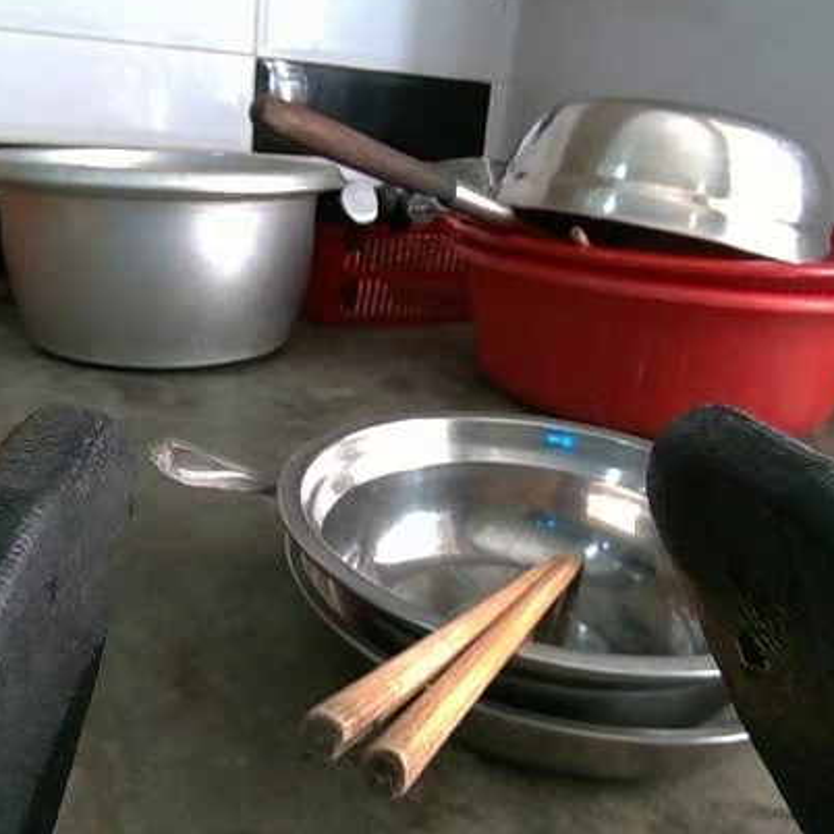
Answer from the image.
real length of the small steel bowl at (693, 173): 16.9 centimetres
